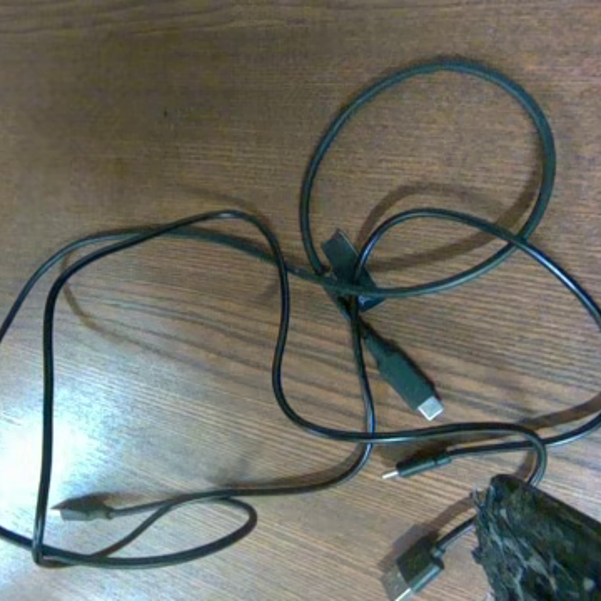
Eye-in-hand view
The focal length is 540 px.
To center on the small plug near column 418, row 568, the arm must translate right.
From the wrist cam's viewpoint, getting the tool on the small plug near column 418, row 568 means going down.
The axial distance from the jaws to the small plug near column 418, row 568 is 8.6 centimeters.
